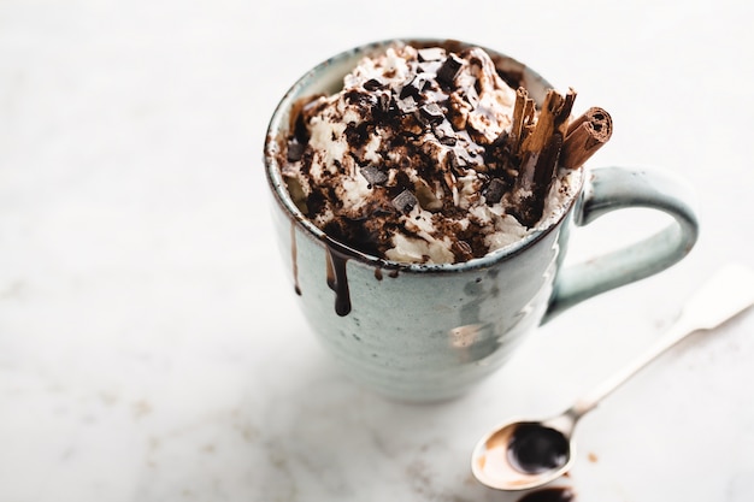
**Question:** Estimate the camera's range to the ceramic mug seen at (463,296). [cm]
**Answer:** 33.5 cm

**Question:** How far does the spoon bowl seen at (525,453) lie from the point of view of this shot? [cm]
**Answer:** 39.1 cm

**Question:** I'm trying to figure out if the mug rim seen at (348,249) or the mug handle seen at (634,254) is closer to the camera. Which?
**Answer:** the mug rim

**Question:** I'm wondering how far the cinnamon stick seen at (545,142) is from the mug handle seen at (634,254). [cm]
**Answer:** 6.2 cm

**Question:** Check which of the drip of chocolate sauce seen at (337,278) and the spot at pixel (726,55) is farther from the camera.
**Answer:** the spot at pixel (726,55)

